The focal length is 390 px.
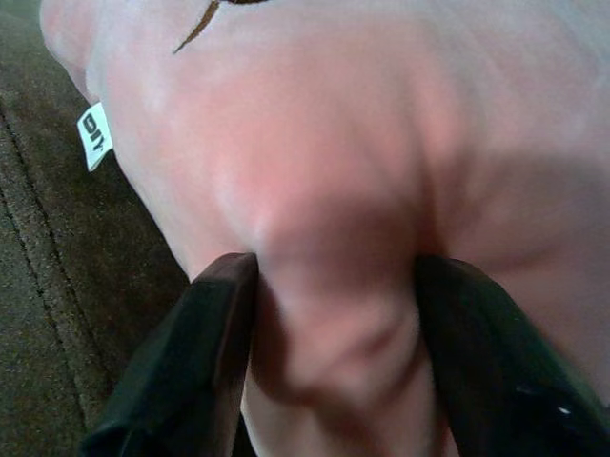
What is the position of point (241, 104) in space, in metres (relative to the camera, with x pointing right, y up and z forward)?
(-0.016, 0.029, 0.093)

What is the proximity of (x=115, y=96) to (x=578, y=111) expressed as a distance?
141mm

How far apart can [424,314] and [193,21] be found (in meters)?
0.099

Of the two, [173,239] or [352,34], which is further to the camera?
[173,239]

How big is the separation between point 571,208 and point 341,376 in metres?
0.073

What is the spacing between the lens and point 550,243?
100 mm

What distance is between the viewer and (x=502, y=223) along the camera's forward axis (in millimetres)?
97

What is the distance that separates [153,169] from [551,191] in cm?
10.9

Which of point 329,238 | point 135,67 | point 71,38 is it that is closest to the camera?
point 329,238

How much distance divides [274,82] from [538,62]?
7.2 centimetres

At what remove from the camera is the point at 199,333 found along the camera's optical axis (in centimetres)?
6.6

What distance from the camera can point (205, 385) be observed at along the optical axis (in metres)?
0.061

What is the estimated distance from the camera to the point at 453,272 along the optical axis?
0.272 feet

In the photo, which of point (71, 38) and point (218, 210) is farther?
point (71, 38)

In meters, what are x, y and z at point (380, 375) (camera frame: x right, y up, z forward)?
(0.015, -0.031, 0.082)

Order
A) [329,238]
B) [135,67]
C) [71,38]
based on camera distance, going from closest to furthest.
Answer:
[329,238] → [135,67] → [71,38]

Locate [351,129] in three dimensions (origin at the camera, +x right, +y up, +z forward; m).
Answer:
(0.010, 0.022, 0.087)

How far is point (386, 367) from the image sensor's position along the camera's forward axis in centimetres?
8.2

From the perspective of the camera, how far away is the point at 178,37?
0.109 meters

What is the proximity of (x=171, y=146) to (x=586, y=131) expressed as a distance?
0.111m

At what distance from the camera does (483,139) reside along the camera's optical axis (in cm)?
9.4

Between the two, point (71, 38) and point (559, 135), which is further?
point (71, 38)

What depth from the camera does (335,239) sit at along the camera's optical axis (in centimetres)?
8.3
